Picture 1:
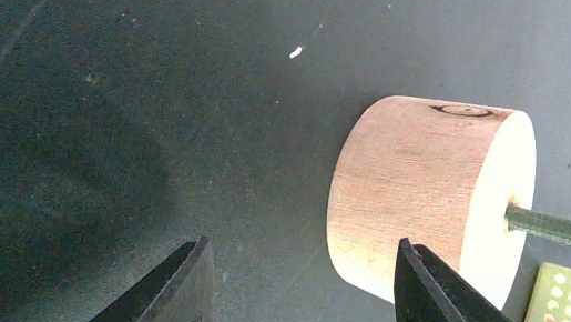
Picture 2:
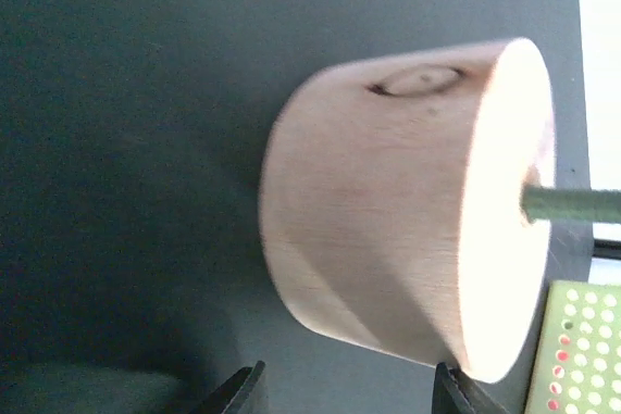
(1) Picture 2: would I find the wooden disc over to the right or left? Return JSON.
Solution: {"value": "right"}
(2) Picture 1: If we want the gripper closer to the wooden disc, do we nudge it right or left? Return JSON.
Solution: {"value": "right"}
